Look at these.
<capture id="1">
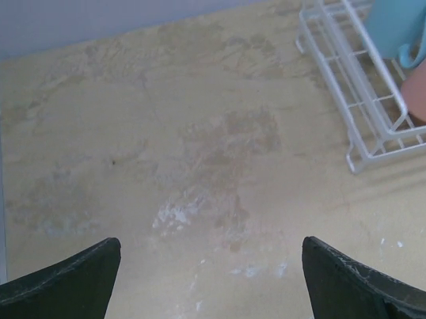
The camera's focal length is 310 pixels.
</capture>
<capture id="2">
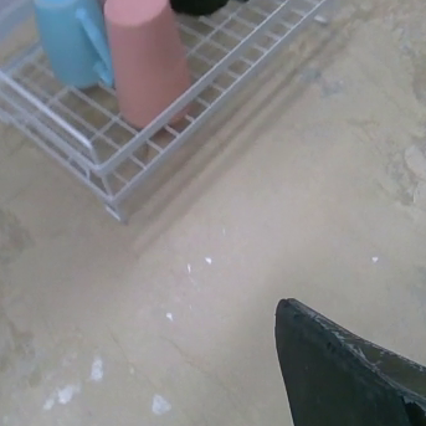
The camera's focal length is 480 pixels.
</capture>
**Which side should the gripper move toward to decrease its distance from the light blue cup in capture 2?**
left

